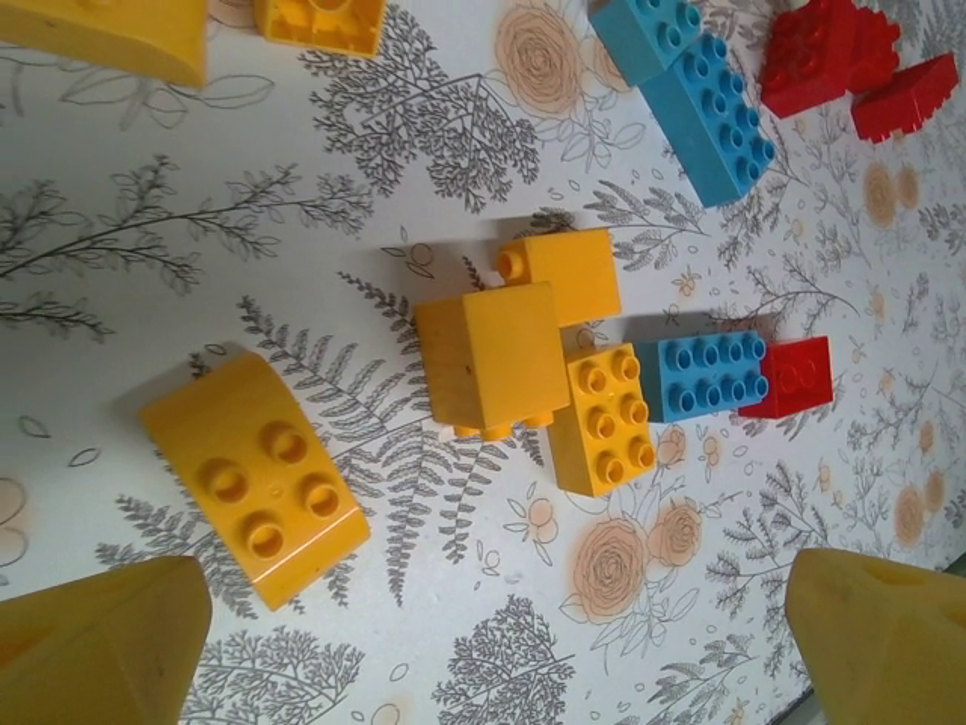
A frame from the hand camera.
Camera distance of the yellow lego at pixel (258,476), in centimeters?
It's about 14.2 cm away.
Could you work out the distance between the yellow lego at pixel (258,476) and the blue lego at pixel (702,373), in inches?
I get 6.7 in.
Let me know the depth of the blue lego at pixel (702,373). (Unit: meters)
0.234 m from the camera.
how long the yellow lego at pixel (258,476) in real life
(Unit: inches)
2.4 in.
